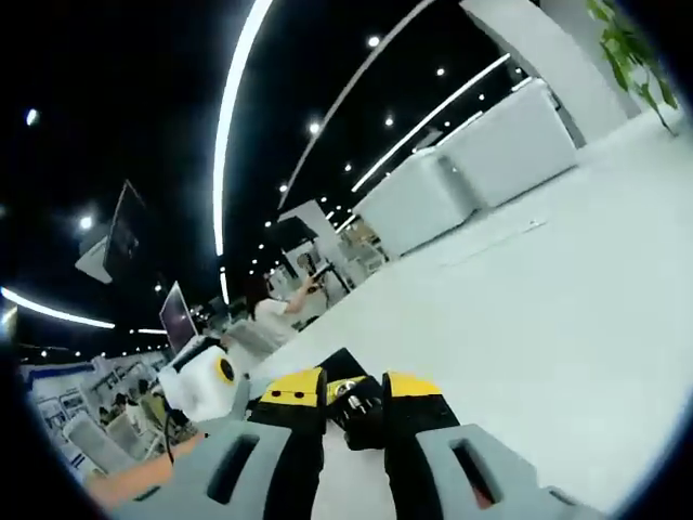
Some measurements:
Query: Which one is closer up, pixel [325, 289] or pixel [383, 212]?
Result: Closer: pixel [383, 212]
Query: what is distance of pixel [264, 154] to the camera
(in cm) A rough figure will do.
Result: About 309 cm from the camera.
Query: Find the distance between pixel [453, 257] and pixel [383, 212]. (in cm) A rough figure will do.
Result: Around 45 cm, point to point.
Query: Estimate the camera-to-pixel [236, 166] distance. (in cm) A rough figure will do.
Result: Its depth is about 290 cm.
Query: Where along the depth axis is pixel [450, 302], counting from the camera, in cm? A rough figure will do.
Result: Approximately 28 cm.
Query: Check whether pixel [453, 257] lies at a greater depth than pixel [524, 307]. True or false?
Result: True
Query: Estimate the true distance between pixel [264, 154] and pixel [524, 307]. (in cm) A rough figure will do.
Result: I'd say 374 cm.
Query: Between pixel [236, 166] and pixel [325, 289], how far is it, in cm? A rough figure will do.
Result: Approximately 235 cm.
